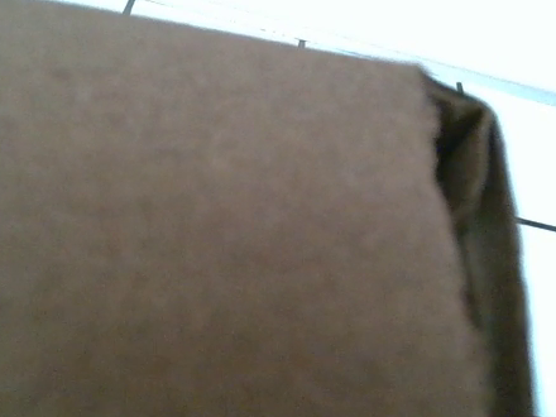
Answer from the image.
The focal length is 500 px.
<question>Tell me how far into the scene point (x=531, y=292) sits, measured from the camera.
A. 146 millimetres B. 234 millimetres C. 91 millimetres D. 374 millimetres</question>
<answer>B</answer>
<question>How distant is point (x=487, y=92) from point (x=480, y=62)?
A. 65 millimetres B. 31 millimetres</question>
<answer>B</answer>
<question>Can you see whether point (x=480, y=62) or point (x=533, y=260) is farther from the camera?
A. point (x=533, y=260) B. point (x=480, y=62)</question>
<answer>B</answer>
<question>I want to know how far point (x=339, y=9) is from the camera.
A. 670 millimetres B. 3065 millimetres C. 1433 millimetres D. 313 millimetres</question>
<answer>D</answer>
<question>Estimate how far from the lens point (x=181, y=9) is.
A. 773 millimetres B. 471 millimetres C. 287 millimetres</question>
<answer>C</answer>
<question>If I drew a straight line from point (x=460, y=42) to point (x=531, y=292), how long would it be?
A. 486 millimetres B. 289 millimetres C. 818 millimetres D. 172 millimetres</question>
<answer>D</answer>
